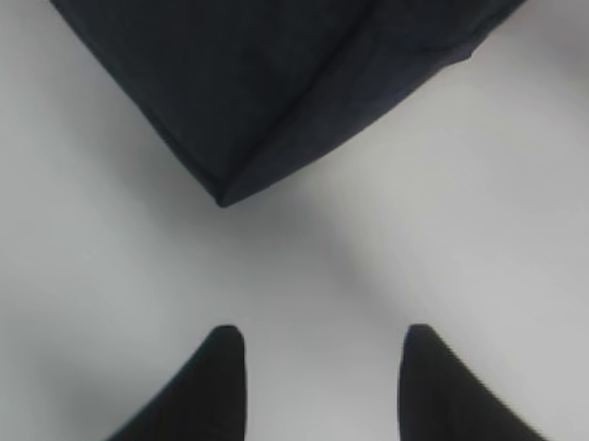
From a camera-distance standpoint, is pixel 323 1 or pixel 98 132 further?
pixel 98 132

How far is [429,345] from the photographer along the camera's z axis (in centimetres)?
10.9

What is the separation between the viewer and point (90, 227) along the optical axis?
8.21 inches

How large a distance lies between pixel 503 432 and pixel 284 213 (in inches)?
5.60

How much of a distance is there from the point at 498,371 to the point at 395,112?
98 mm

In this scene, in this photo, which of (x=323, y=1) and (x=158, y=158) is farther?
(x=158, y=158)

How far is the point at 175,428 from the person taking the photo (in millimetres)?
85

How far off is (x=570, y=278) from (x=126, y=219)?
15.7cm

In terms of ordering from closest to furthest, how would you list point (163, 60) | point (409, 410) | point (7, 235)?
point (409, 410)
point (163, 60)
point (7, 235)

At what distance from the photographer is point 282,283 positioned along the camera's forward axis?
0.708 ft

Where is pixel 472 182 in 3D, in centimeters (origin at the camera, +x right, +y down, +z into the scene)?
(6.4, -1.4, 23.1)

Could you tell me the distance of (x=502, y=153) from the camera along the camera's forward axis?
0.767ft

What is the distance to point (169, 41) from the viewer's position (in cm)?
15.6

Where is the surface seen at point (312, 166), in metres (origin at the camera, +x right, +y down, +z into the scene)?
(0.006, -0.019, 0.222)

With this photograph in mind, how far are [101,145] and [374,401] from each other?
4.87 inches

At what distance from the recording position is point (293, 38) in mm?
128

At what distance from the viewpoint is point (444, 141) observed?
0.757 ft

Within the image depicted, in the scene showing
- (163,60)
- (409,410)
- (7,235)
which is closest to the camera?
(409,410)

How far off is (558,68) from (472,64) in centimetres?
3.5

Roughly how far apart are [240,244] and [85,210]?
0.167 ft

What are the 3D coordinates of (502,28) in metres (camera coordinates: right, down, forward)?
(0.078, -0.073, 0.240)

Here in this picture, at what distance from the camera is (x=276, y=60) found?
135mm

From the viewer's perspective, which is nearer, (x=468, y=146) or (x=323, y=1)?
(x=323, y=1)
